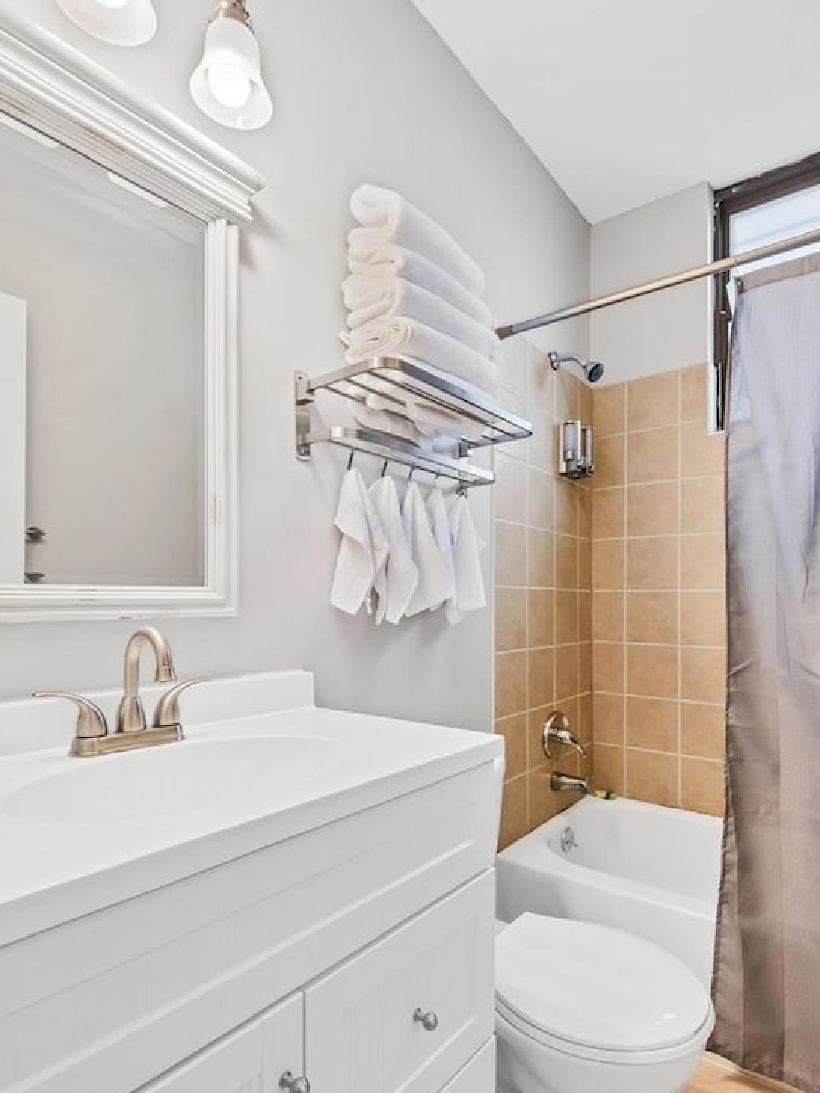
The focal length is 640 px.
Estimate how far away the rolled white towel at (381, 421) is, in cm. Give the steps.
Edge pixels: (353, 412), (416, 431)
Actual size ≈ 13.9 cm
Size in the image = √((416 - 353)² + (431 - 412)²) = 66 px
Depth = focal length · actual size / size in the image = 640 · 13.9 / 66 = 134.8 cm
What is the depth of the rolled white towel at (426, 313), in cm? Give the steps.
Edge pixels: (348, 314), (494, 342)
Actual size ≈ 30.6 cm
Size in the image = √((494 - 348)² + (342 - 314)²) = 149 px
Depth = focal length · actual size / size in the image = 640 · 30.6 / 149 = 131.4 cm
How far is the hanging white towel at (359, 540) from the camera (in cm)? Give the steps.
Edge pixels: (360, 471), (352, 615)
Actual size ≈ 29.3 cm
Size in the image = √((360 - 352)² + (615 - 471)²) = 144 px
Depth = focal length · actual size / size in the image = 640 · 29.3 / 144 = 130.2 cm
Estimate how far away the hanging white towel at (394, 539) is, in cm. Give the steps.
Edge pixels: (390, 475), (398, 624)
Actual size ≈ 31.8 cm
Size in the image = √((398 - 390)² + (624 - 475)²) = 149 px
Depth = focal length · actual size / size in the image = 640 · 31.8 / 149 = 136.6 cm
